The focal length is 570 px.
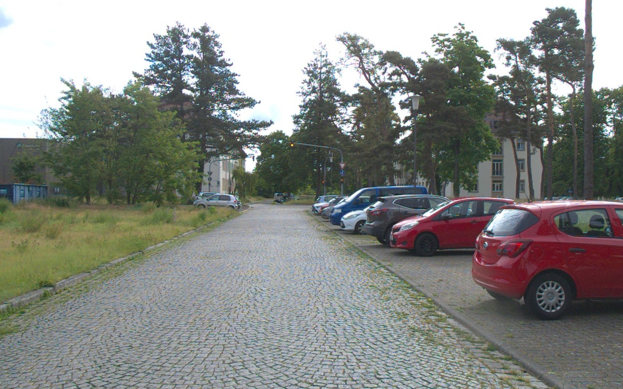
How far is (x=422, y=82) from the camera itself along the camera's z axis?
49.9 metres

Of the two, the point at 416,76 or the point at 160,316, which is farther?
the point at 416,76

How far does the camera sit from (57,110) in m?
48.0

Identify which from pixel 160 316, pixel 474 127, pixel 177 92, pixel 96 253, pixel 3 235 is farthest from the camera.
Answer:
pixel 177 92

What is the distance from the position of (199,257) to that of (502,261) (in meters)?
8.60

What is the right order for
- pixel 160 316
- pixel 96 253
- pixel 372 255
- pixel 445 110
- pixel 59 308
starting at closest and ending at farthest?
1. pixel 160 316
2. pixel 59 308
3. pixel 96 253
4. pixel 372 255
5. pixel 445 110

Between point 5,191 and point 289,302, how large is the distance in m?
37.9

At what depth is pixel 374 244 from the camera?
61.7 ft

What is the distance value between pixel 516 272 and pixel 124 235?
1434 cm

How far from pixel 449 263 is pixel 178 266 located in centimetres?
619

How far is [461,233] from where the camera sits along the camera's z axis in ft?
49.3

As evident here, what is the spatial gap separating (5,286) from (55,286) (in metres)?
0.81

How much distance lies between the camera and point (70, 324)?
7.09 metres

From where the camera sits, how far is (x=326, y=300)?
8315mm

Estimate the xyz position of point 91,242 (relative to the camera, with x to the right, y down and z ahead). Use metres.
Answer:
(-6.50, 1.34, 17.04)

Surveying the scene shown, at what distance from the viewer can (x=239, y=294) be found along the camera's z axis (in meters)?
8.70

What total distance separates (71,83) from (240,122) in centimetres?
2922

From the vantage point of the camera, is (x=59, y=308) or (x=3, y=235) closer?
(x=59, y=308)

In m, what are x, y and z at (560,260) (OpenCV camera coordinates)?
(3.22, 0.82, 7.36)

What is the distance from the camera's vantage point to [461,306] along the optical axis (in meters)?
8.13

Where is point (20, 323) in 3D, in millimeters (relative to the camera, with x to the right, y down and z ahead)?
(-3737, 1578, 7455)

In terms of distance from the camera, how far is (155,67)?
64.1 meters
